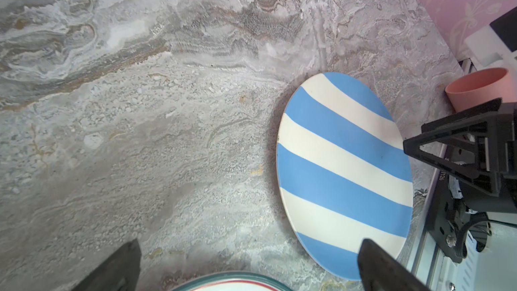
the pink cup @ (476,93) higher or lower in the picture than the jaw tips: higher
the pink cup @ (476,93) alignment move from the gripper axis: right by 35.8cm, down by 3.0cm
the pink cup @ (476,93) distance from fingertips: 44.7cm
